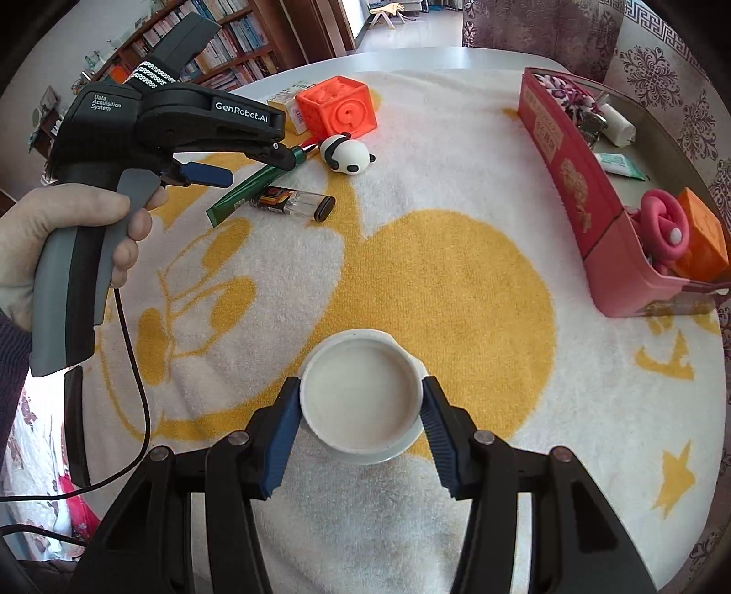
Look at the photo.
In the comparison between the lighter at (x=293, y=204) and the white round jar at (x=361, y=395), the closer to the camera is the white round jar.
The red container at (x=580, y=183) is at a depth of thirteen centimetres.
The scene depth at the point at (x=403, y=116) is twenty-three centimetres.
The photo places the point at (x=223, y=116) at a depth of ten centimetres.
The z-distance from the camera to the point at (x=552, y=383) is thirteen centimetres.
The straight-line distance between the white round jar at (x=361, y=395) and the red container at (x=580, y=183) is nineteen centimetres.
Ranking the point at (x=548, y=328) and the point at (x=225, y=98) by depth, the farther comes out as the point at (x=548, y=328).
